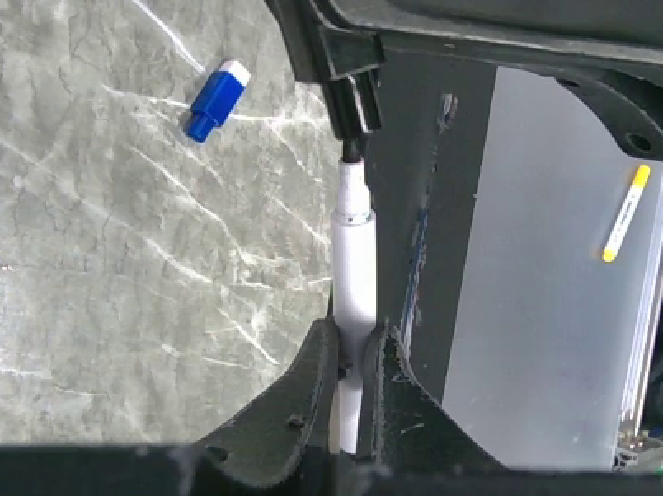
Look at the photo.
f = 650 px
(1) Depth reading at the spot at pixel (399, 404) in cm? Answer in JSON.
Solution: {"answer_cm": 9.4}
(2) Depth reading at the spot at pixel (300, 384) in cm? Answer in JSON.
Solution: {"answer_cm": 10.3}
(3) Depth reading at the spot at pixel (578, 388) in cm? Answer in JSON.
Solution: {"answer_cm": 63.2}
